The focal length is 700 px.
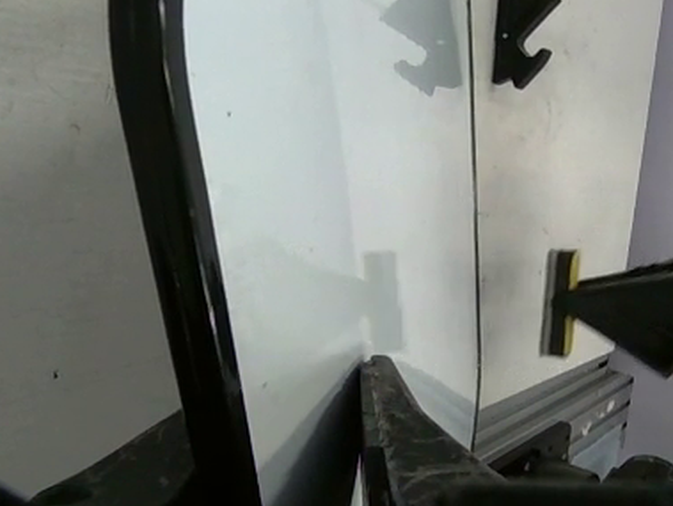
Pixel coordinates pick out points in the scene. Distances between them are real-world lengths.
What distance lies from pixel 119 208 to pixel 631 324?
1.046 feet

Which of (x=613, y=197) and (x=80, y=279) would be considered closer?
(x=80, y=279)

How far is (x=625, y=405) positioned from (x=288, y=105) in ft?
2.762

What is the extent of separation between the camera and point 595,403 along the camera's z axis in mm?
754

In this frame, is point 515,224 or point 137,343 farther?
point 515,224

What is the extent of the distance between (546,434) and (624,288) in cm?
26.8

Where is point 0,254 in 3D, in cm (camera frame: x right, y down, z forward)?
(-11.9, 0.1, 24.6)

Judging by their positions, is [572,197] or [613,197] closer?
[572,197]

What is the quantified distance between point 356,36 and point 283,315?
2.55 inches

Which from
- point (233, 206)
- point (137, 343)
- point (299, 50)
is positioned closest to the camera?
point (233, 206)

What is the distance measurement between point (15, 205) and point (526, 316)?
0.445 metres

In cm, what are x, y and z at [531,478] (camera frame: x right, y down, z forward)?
(17.4, 20.0, 60.8)

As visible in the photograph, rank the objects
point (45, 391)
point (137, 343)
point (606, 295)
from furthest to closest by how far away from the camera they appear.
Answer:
point (606, 295) > point (137, 343) > point (45, 391)

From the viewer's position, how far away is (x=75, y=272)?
0.269 meters

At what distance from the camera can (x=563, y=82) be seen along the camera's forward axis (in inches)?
22.78

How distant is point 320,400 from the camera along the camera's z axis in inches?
4.42

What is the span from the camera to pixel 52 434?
270 mm

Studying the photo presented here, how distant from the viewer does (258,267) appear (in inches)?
3.51

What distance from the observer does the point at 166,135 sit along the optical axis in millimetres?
68

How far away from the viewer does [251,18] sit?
0.089 m

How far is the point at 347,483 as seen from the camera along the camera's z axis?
7.9 cm

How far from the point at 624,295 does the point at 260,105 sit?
1.299 feet

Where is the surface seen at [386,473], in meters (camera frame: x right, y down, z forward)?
(0.006, 0.027, 0.083)
